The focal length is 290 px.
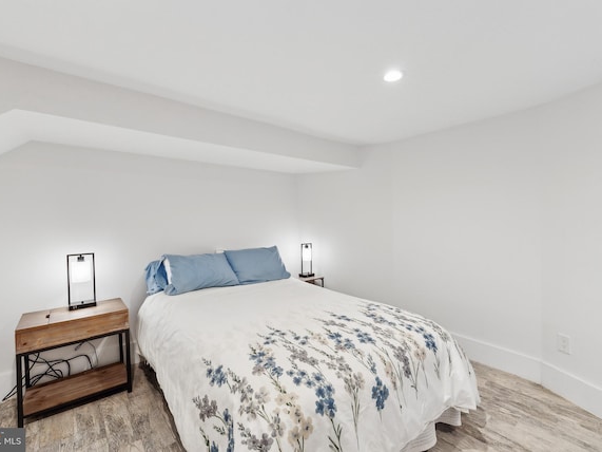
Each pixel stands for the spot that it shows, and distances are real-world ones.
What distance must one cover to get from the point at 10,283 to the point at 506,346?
4.18 m

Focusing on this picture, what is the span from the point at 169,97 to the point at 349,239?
2590mm

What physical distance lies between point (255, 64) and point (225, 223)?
2083 mm

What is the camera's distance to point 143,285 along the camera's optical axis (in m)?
2.82

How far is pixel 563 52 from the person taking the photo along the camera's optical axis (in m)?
1.65

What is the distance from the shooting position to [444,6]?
126 centimetres

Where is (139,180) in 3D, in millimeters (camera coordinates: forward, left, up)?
(2803, 1597, 452)

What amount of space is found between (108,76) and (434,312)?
3.46m

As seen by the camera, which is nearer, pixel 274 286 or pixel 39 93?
pixel 39 93

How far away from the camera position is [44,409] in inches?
76.9

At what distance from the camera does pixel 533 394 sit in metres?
2.31

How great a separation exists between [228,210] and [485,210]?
8.76 feet

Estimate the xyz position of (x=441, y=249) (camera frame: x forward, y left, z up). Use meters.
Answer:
(3.04, -1.43, -0.24)

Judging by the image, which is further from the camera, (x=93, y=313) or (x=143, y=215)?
(x=143, y=215)

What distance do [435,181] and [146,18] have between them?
109 inches

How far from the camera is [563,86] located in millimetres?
2070

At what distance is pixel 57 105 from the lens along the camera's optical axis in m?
1.67

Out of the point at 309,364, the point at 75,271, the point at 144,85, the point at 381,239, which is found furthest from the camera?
the point at 381,239

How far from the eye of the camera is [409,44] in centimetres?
152

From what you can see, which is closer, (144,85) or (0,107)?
(0,107)

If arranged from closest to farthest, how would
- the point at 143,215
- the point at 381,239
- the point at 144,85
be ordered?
1. the point at 144,85
2. the point at 143,215
3. the point at 381,239

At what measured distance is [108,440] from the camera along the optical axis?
1761mm

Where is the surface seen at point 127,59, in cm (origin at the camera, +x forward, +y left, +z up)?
(158, 97, 92)
